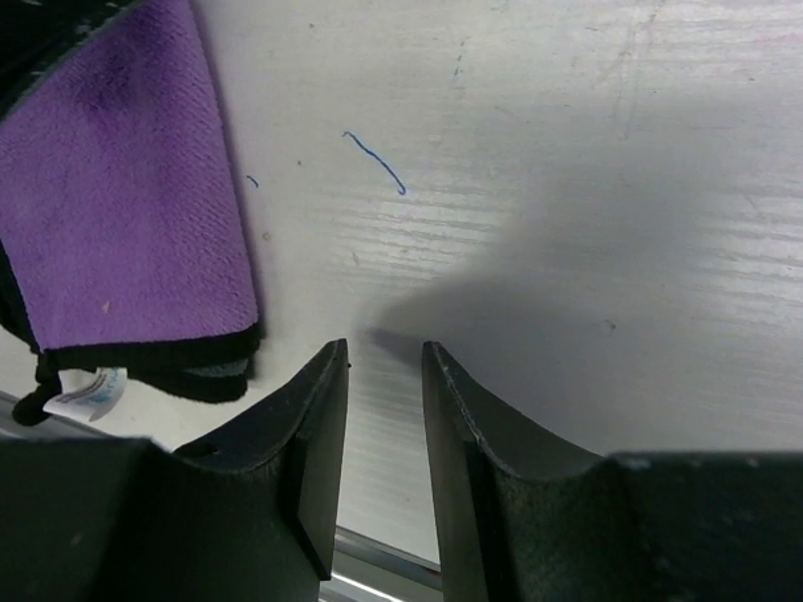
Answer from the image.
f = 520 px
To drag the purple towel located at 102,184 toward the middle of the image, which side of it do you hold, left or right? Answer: Right.
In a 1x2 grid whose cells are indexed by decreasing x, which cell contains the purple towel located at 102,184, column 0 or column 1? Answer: Column 1.
